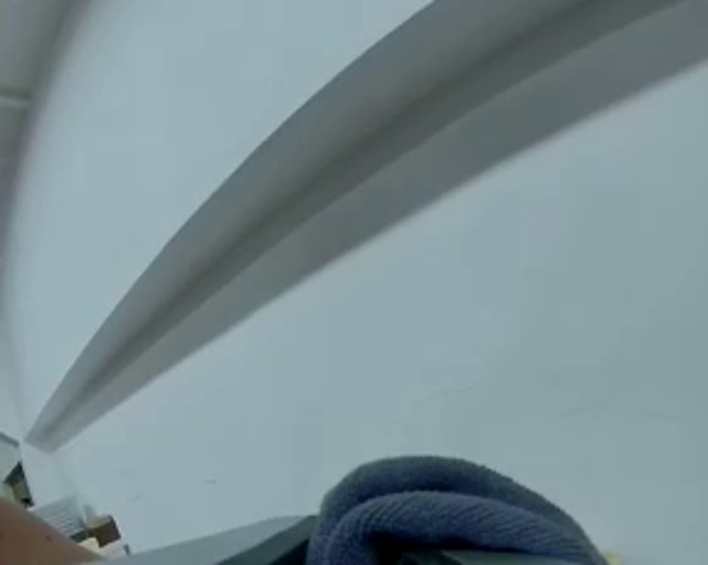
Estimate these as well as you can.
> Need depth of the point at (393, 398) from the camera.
About 58.0 cm.
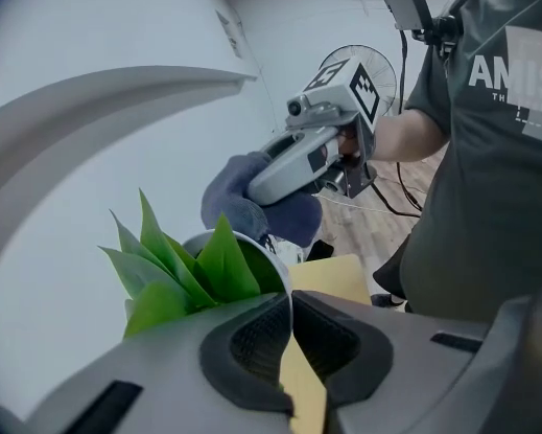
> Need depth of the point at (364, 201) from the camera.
About 148.3 cm.
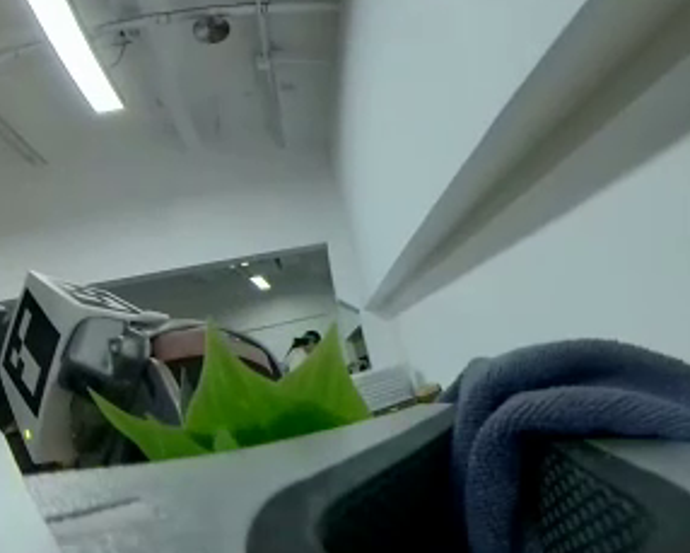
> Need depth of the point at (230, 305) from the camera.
About 596.4 cm.
